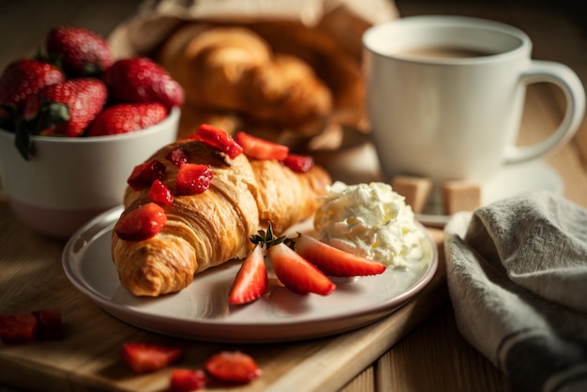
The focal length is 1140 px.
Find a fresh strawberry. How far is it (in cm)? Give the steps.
Pixel: (335, 259)
Endpoints: (295, 246), (383, 272)
Apparent size = sqrt((383 - 295)^2 + (272 - 246)^2) = 92 px
True size: about 4.9 cm
Depth = focal length * true size / apparent size = 1140 * 4.9 / 92 = 60.7 cm
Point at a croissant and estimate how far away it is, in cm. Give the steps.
Pixel: (213, 217)
Endpoints: (117, 267), (318, 166)
Apparent size = sqrt((318 - 117)^2 + (267 - 166)^2) = 225 px
True size: about 12.3 cm
Depth = focal length * true size / apparent size = 1140 * 12.3 / 225 = 62.3 cm
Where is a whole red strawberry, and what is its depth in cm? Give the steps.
Pixel: (66, 107)
Endpoints: (29, 122), (106, 90)
Apparent size = sqrt((106 - 29)^2 + (122 - 90)^2) = 83 px
True size: about 5.0 cm
Depth = focal length * true size / apparent size = 1140 * 5.0 / 83 = 68.7 cm
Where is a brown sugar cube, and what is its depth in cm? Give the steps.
Pixel: (413, 190)
Endpoints: (395, 176), (427, 202)
Apparent size = sqrt((427 - 395)^2 + (202 - 176)^2) = 41 px
True size: about 2.7 cm
Depth = focal length * true size / apparent size = 1140 * 2.7 / 41 = 75.1 cm
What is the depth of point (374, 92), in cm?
78.6
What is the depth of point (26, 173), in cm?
69.0
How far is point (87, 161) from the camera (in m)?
0.685
